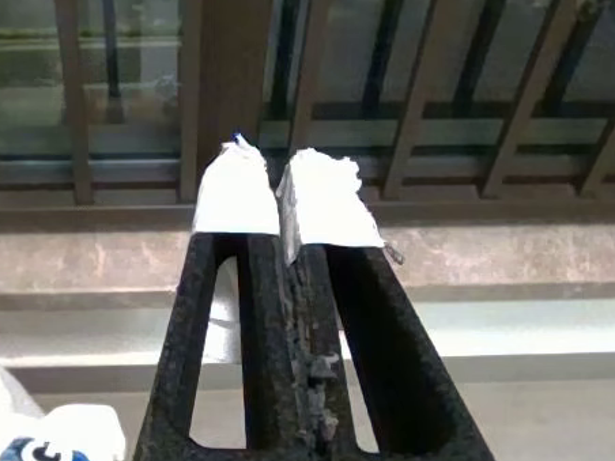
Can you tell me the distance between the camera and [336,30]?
0.925 metres

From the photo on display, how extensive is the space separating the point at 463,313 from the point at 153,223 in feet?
1.407

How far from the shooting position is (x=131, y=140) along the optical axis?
3.465ft

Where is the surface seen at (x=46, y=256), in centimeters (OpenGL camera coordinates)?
(-32.1, -2.9, -106.2)

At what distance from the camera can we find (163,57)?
963 mm

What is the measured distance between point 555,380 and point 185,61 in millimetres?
756

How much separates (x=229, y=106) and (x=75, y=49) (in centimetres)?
18.1

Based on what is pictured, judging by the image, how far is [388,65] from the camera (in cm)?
97.6

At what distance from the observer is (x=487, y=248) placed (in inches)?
44.84

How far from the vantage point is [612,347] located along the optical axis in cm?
129.1

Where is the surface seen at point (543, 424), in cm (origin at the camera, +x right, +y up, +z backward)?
(32.6, -26.9, -129.5)

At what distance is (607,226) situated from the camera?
1.173 meters

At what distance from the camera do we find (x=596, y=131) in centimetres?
109.4

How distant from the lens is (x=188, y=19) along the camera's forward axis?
0.869 meters

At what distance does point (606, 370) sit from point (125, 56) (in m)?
0.827

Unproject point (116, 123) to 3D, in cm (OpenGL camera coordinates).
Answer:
(-22.6, 13.0, -102.6)
